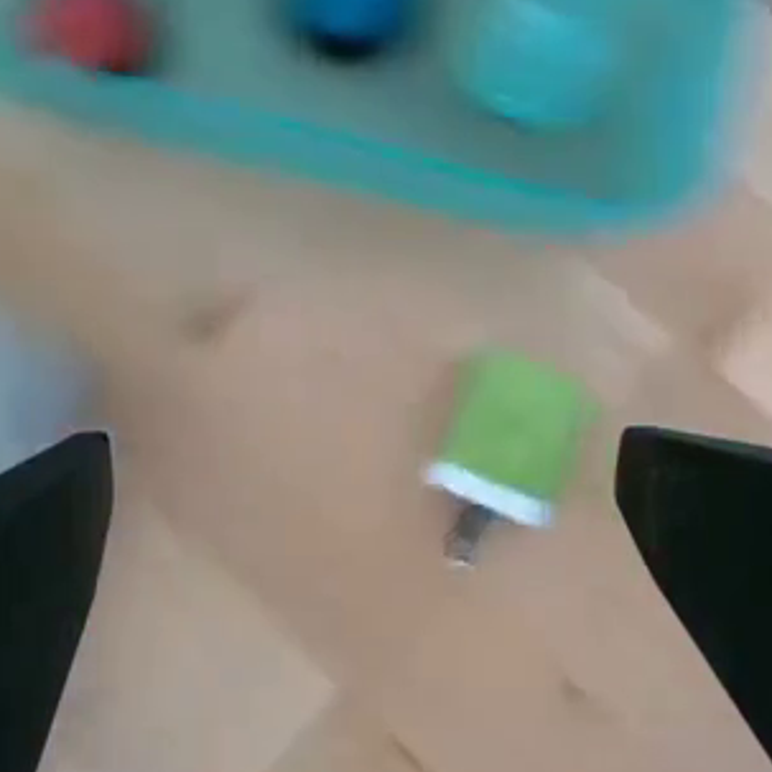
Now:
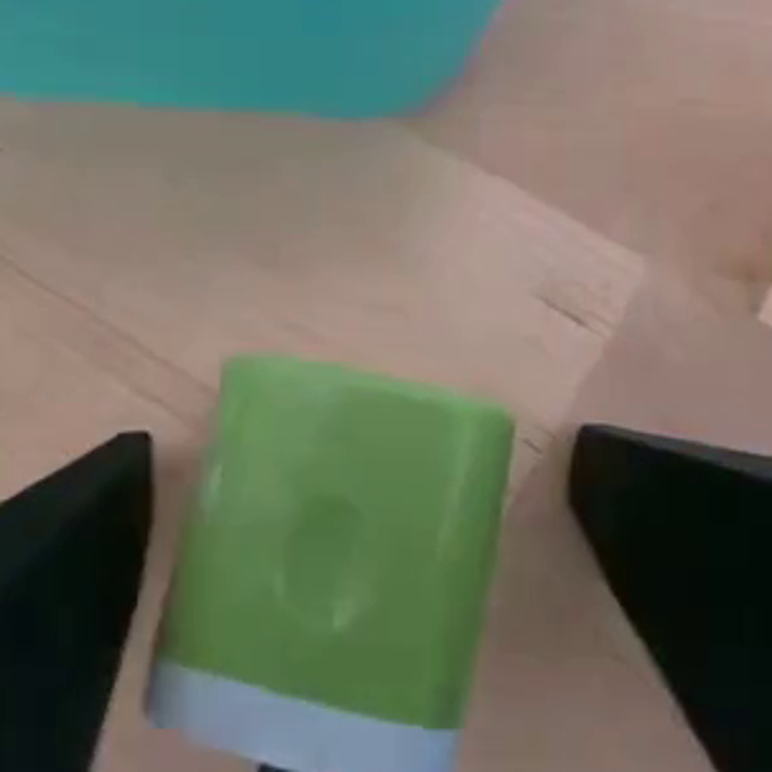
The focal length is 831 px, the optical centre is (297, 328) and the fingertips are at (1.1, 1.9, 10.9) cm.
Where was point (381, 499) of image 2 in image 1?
[535, 420]
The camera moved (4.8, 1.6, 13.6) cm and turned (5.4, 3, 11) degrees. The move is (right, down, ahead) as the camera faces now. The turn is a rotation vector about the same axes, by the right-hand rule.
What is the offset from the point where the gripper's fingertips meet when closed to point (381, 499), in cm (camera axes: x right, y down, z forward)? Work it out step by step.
Same point in image 1: (535, 420)
Lens distortion: small
Without the rotation = (535, 420) rotated by (-5.4, -3, -11) degrees = (512, 455)
Parallax in x = 512 - 381 = 131 px
Pixels from centre = 512 - 297 = 215 px
Depth = (focal length × move right - pixels from centre × move ahead) / parallax = (831 × 4.8 - 215 × 13.6) / 131 = (3988.8 - 2924) / 131 = 1064.8 / 131 = 8.1 cm
Right of the camera = (x - centre x) × depth / focal length = (381 - 297) × 8.1 / 831 = 0.8 cm
Down from the camera = (y - centre y) × depth / focal length = (499 - 328) × 8.1 / 831 = 1.7 cm
From the fingertips = (right, down, depth) - fingertips = (0.8, 1.7, 8.1) - (1.1, 1.9, 10.9) = (-0.3, -0.2, -2.8) cm
Between the fingers? maybe
